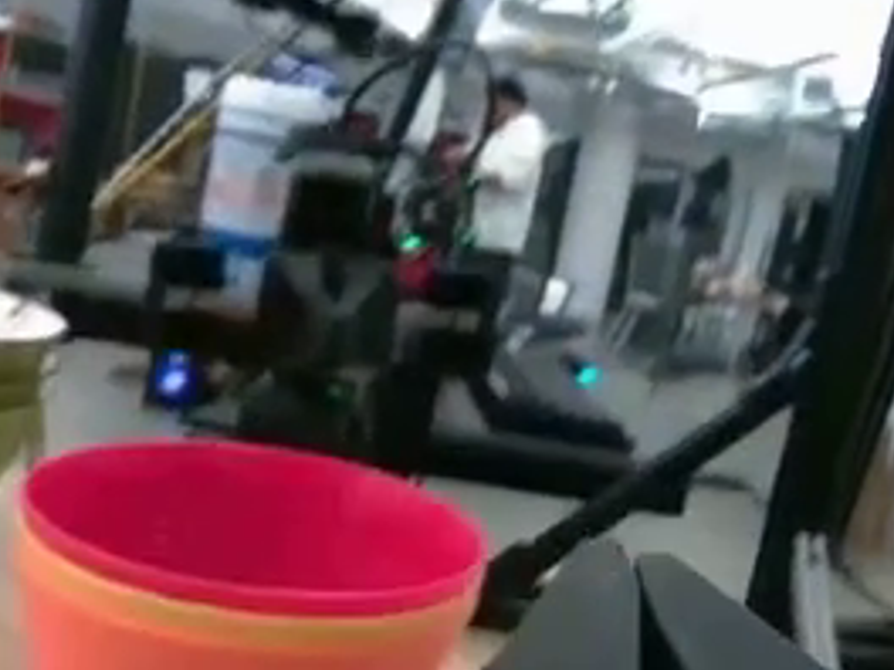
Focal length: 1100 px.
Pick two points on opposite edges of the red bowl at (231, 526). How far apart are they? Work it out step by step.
Real size ≈ 11.6 cm
Edge pixels: (25, 496), (481, 561)
Size in pixels = sqrt((481 - 25)^2 + (561 - 496)^2) = 461 px
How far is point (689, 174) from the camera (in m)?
4.512
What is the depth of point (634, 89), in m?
4.491
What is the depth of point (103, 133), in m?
1.146
